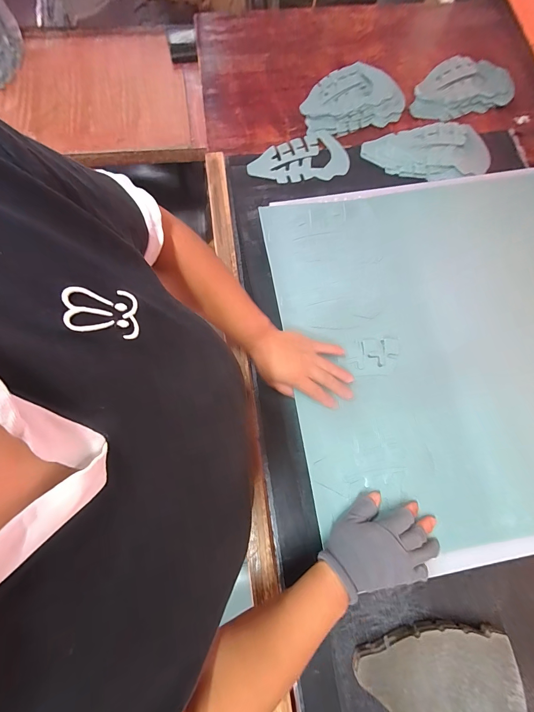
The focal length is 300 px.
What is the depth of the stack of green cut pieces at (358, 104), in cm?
61.3
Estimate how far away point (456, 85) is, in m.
0.612
